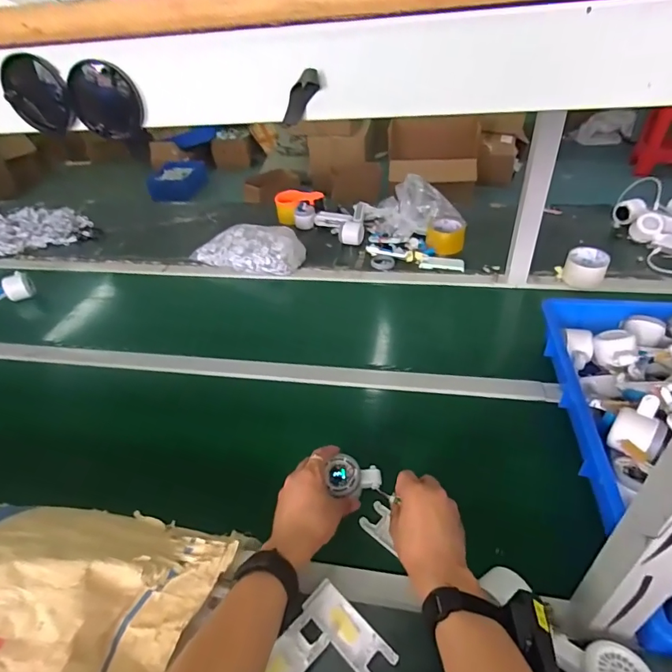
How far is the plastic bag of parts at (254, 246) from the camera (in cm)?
113.0
